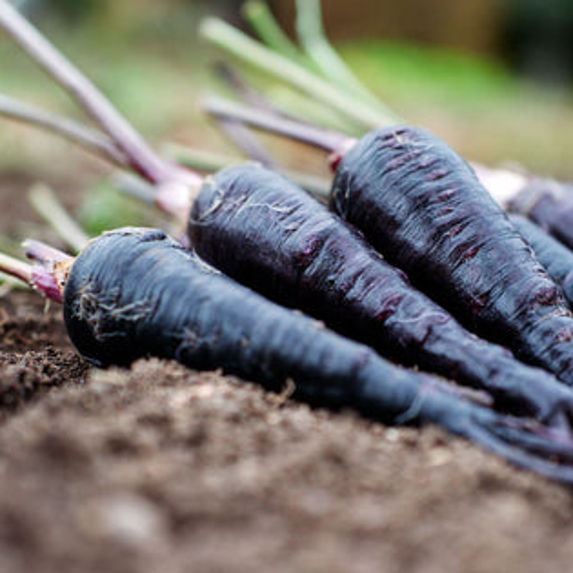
> What distance is the carrot at (266, 344) from the camera at? Answer in inches. Just the number.
10.2
> What is the depth value of the spot at pixel (386, 479)? Answer in inches. Just the number.
9.1
> In terms of distance from the camera, does the carrot stem at (290, 73) exceed the spot at pixel (479, 242)? Yes or no?
Yes
> Measure the carrot stem at (290, 73) to the carrot at (266, 344), straight line. Answer in inches. Just the number.
6.6
